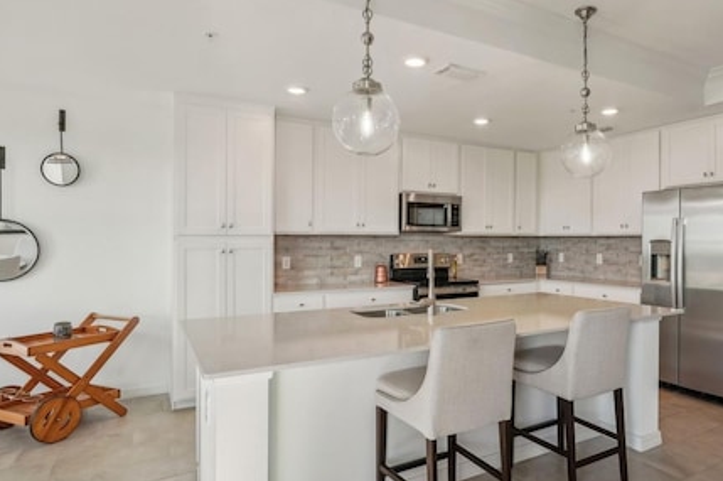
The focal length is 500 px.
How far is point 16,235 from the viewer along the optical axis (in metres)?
4.04

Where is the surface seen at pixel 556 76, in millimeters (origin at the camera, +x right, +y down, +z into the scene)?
(1246, -1037, 3047)

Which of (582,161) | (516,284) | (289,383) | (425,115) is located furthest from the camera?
(516,284)

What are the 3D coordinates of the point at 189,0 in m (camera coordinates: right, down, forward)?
(-0.76, -1.08, 2.39)

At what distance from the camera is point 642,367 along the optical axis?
291 cm

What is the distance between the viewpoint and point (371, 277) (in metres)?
5.16

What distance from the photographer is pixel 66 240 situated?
417cm

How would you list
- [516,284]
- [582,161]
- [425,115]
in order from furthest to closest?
1. [516,284]
2. [425,115]
3. [582,161]

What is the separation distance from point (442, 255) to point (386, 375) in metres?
3.18

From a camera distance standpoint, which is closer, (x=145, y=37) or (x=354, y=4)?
(x=354, y=4)

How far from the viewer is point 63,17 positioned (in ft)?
8.65

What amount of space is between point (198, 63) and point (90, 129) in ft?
4.81

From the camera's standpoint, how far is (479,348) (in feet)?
6.64

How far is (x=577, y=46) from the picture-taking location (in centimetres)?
291

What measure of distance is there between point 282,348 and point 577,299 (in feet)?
7.58

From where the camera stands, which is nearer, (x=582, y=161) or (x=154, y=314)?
(x=582, y=161)

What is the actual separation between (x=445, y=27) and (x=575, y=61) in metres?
0.95

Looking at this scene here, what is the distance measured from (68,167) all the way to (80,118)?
390mm

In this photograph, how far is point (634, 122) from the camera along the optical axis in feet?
13.7

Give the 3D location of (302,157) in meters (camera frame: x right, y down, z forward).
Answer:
(-0.49, -0.74, 4.60)

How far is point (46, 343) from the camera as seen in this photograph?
352 centimetres

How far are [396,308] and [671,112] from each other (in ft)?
9.21
